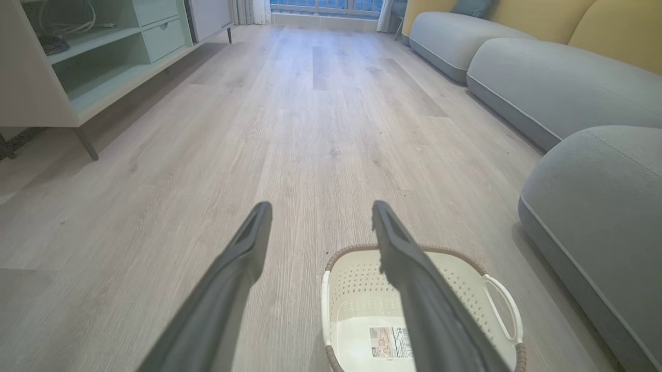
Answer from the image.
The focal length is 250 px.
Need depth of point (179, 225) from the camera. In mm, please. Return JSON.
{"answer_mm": 699}

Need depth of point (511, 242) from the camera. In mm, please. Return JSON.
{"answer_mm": 718}

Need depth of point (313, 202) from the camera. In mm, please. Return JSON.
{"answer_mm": 804}

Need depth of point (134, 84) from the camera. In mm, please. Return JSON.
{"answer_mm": 1005}

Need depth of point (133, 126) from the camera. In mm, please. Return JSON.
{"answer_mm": 1091}

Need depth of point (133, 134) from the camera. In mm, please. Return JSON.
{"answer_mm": 1045}

